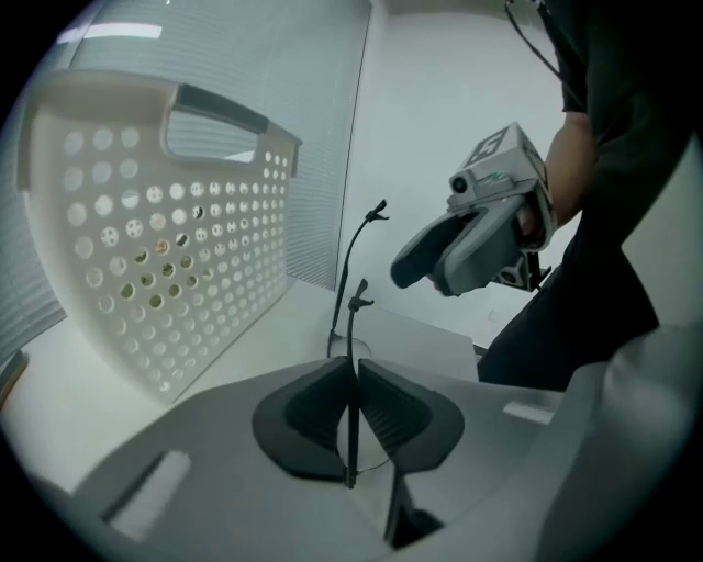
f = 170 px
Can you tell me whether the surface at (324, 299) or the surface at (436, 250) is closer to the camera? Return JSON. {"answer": "surface at (436, 250)"}
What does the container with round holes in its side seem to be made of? It seems to be made of plastic.
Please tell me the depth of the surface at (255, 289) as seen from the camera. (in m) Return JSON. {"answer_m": 0.18}
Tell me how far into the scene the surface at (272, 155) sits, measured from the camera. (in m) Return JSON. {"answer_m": 0.14}
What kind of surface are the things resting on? They are resting on a plain white tabletop.
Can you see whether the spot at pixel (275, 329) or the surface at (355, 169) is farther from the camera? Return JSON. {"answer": "surface at (355, 169)"}
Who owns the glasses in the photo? The photo doesn't show who owns the glasses, so I can't tell.
